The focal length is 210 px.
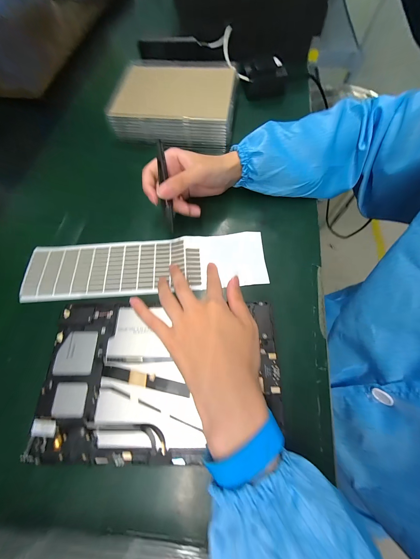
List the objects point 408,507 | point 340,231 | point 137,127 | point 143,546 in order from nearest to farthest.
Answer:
point 143,546 → point 408,507 → point 137,127 → point 340,231

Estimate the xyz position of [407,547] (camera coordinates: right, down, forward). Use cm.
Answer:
(18.2, 24.7, 19.2)

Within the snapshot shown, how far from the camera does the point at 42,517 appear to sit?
19.5cm

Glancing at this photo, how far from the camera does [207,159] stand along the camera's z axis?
27.6cm

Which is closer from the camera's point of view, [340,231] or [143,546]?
[143,546]

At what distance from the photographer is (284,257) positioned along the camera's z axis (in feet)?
0.982

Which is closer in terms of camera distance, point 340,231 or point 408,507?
point 408,507

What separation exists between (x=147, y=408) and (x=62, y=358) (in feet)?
0.354

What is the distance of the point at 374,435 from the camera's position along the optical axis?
243 millimetres

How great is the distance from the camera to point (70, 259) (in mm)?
300

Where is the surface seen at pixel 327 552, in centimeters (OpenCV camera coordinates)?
(6.8, 15.7, 12.0)

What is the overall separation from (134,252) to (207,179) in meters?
0.142

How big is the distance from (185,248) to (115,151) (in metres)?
0.263

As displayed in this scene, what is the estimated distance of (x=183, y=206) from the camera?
271 millimetres

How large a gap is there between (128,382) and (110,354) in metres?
0.037

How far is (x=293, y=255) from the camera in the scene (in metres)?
0.297

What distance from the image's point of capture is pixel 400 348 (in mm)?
217

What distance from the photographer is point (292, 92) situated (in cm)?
41.9

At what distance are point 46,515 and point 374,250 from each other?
133.4 centimetres

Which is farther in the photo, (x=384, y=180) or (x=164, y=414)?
(x=384, y=180)

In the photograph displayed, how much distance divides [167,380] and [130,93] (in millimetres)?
529

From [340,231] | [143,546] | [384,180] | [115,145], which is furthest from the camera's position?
[340,231]

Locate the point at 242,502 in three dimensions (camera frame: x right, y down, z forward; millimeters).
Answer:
(21, 146, 136)
